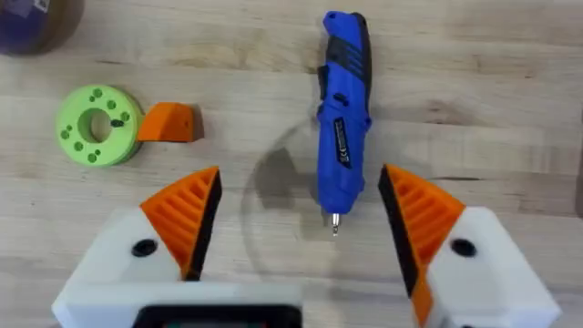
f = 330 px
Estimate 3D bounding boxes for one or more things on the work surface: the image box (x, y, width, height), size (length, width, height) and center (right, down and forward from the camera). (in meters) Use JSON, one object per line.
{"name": "orange plastic part", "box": [138, 102, 56, 40], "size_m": [0.035, 0.027, 0.087], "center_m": [-0.117, -0.040, 0.328]}

